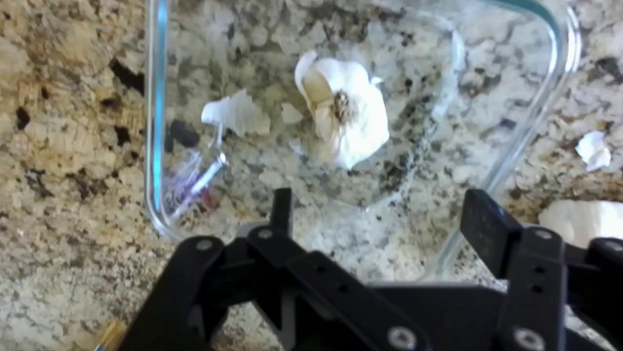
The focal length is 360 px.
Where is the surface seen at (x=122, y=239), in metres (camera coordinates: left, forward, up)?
(0.155, 0.289, -0.050)

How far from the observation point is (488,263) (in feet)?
0.458

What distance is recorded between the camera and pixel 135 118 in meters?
0.232

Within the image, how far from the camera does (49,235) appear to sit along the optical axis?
0.295 meters

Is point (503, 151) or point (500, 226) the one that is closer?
point (500, 226)

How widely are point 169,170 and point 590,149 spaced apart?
0.269 m

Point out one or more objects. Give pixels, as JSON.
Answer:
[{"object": "clear glass bowl", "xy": [157, 116]}]

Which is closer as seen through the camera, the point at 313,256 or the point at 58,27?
the point at 313,256

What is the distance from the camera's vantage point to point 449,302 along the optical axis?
0.091 meters

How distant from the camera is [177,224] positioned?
0.275 metres

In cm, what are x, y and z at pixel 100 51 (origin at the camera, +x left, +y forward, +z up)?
(12.6, 21.2, 7.4)

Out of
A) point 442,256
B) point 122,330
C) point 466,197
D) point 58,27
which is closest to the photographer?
point 466,197

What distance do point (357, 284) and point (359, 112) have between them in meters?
0.109

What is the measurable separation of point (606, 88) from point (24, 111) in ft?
1.166

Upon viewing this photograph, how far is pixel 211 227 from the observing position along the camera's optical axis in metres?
0.273

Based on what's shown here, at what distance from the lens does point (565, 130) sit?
0.687 feet

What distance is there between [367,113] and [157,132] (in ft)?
0.464

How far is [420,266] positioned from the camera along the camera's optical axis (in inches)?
10.78
